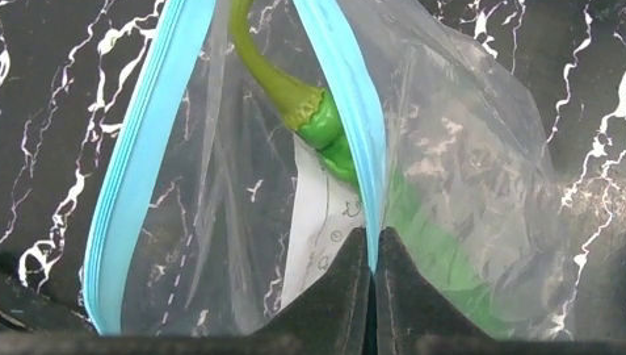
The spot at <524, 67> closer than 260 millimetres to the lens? Nope.
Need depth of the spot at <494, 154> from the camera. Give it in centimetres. 34.8 centimetres.
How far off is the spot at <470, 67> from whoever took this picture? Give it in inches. 14.1 inches.
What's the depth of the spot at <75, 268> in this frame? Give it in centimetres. 42.4 centimetres.
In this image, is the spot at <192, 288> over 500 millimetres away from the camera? Nope.
